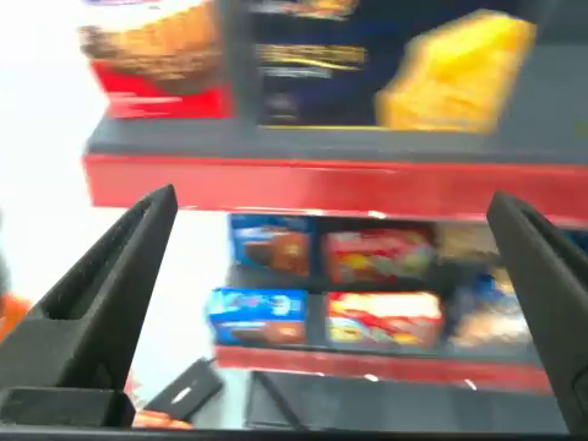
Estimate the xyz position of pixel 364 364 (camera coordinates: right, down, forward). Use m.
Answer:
(0.110, 0.224, 0.632)

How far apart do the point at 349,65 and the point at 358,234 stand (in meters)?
0.408

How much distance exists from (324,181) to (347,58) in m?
0.082

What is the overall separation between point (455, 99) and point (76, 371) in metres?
0.262

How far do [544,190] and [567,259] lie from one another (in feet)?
0.691

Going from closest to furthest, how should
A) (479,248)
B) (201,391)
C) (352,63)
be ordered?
1. (352,63)
2. (479,248)
3. (201,391)

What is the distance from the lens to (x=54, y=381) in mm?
64

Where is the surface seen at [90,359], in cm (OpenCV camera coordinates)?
(-3.6, 2.5, 7.3)

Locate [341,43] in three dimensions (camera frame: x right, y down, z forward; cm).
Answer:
(2.8, -10.4, 24.0)

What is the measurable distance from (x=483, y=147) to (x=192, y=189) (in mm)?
209

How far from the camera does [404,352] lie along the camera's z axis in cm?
61.8

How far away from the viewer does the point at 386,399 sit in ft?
3.073

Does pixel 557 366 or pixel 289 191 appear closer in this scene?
pixel 557 366

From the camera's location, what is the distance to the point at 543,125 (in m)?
0.294

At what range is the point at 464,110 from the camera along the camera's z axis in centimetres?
27.1

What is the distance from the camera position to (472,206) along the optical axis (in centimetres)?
28.8

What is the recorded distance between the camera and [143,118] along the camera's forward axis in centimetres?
31.8

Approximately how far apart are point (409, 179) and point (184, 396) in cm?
95.0

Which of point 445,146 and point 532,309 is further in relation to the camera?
point 445,146

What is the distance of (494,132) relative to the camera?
289 mm

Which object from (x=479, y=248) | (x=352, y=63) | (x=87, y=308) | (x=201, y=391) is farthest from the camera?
(x=201, y=391)

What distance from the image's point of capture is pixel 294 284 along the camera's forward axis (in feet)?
2.256

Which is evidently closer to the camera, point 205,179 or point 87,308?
point 87,308
